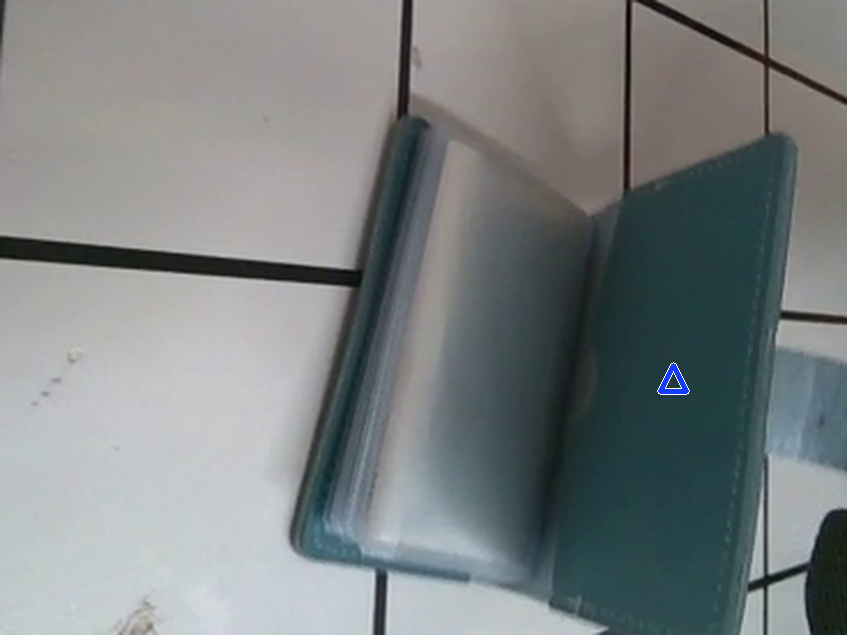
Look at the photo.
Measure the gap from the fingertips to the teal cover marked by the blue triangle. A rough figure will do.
My estimate: 124 millimeters.
